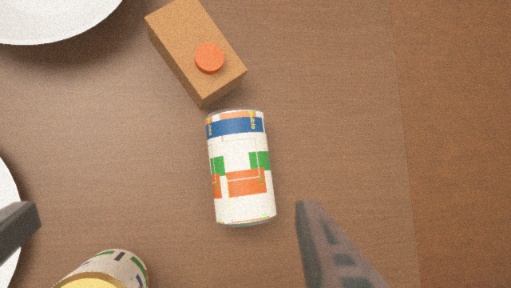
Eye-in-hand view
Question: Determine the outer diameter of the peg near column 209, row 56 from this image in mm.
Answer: 30

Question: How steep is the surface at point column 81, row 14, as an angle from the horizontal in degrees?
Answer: 41

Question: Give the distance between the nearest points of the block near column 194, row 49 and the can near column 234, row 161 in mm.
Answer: 14

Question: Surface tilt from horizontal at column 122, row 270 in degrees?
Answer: 90

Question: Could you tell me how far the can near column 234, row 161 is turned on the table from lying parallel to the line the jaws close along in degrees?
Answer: 83

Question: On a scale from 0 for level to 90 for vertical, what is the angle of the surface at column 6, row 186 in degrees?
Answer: 26

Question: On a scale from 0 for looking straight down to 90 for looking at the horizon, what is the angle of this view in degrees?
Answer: 14

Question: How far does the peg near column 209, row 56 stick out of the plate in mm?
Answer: 12

